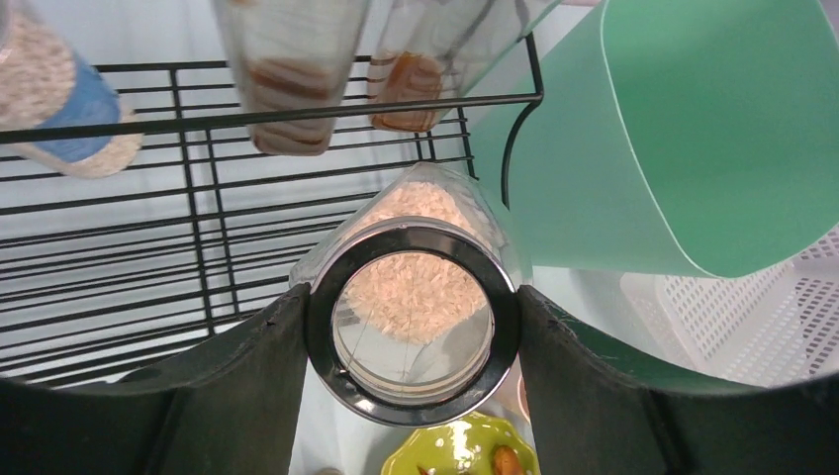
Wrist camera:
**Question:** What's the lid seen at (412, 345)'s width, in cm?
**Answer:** 6.6 centimetres

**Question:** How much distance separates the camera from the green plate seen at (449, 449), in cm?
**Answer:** 46.1 centimetres

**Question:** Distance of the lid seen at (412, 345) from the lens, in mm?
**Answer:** 142 millimetres

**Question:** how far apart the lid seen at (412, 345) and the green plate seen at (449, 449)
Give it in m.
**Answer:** 0.375 metres

